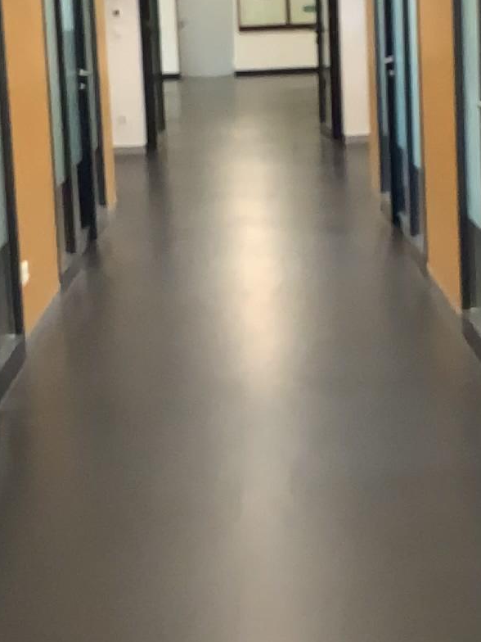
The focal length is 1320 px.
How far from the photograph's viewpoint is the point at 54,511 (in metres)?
3.85

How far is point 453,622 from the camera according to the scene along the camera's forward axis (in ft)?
10.1

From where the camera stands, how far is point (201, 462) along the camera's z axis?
13.6ft

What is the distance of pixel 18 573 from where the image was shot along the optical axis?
3473 millimetres

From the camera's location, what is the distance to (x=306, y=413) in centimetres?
455

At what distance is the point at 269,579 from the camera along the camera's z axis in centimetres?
335

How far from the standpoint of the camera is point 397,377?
16.1 ft
